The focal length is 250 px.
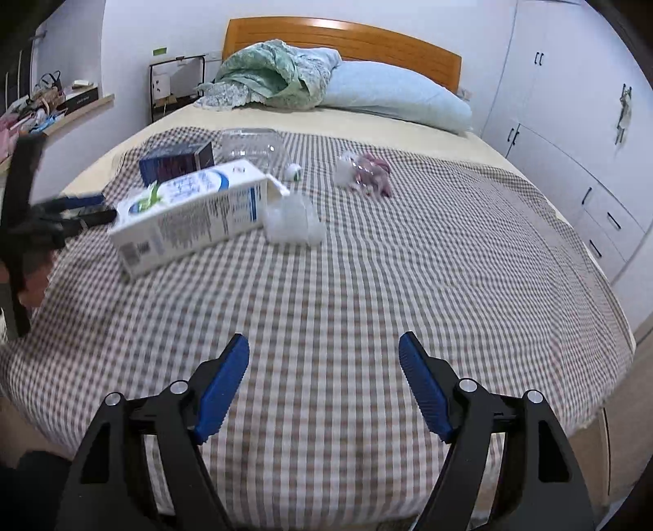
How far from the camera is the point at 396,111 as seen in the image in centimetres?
100.7

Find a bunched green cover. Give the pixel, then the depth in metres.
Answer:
(273, 77), 0.773 metres

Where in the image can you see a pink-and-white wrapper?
(367, 174)

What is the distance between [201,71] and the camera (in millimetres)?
1229

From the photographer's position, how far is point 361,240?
33.3 centimetres

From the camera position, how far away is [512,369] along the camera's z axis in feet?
0.720

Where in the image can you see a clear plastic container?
(253, 147)

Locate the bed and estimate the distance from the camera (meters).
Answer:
(367, 261), 0.306 meters

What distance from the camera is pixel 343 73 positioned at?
93.4cm

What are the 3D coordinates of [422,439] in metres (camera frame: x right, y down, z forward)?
(0.083, 0.143, 0.167)

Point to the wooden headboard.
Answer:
(347, 34)

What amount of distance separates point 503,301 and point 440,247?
0.129m

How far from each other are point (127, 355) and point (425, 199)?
1.762 ft

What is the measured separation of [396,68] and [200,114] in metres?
1.060

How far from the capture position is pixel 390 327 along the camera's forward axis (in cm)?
24.3

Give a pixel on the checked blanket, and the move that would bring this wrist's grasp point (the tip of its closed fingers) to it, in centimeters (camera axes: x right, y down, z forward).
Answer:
(347, 310), offset (2.2, 0.2, 12.1)

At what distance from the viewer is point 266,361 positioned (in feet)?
0.660

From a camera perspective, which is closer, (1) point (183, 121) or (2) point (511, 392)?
(2) point (511, 392)

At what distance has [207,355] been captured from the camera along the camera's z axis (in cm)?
19.3

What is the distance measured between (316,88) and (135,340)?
1034 millimetres

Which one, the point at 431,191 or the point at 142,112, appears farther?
the point at 142,112

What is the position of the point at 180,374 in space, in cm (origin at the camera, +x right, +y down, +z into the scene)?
(-12.3, 8.8, 17.6)

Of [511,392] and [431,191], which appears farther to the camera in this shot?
[431,191]
